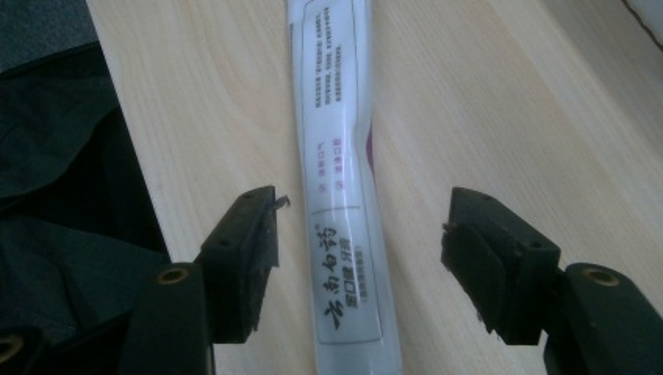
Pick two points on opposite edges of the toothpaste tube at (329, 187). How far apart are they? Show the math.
Physical size ≈ 2.7 cm
Edges: (304, 190), (374, 184)
Apparent size = √((374 − 304)² + (190 − 184)²) = 70 px
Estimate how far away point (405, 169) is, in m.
0.154
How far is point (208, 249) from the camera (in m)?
0.068
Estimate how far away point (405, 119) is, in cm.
16.0
